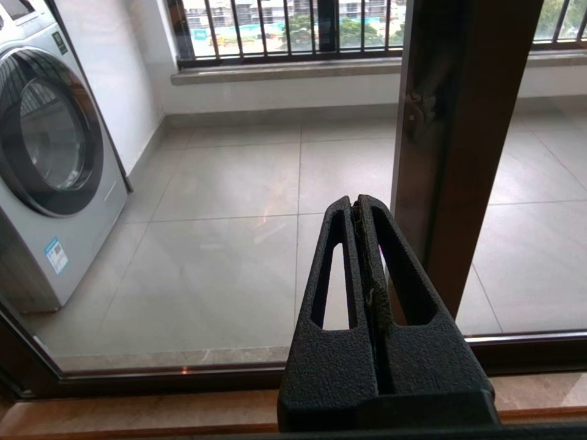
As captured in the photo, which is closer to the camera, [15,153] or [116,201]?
[15,153]

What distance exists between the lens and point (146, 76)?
1.90 meters

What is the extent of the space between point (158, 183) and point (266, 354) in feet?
3.29

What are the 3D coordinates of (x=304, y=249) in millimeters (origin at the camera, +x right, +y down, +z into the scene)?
(42, 104, 1398)

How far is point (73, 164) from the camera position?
1.33 m

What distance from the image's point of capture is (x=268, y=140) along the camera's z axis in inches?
74.30

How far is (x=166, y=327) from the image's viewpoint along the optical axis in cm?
126.5

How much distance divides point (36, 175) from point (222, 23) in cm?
119.4

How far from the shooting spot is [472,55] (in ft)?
1.47

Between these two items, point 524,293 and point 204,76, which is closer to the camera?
point 524,293

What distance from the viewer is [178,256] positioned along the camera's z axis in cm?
146.4

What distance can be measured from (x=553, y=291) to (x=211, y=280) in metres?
1.13

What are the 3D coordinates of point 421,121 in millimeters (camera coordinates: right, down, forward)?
(175, -134, 523)

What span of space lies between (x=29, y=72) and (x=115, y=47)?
0.60 m

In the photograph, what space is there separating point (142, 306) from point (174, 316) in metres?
0.12

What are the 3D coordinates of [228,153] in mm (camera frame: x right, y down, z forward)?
(-292, -305, 1848)

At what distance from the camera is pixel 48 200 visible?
1184 mm

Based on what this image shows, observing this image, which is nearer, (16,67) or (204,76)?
(16,67)

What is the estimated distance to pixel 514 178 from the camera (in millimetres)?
1540

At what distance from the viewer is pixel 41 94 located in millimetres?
1179

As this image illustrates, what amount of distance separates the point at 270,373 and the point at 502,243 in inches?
35.26
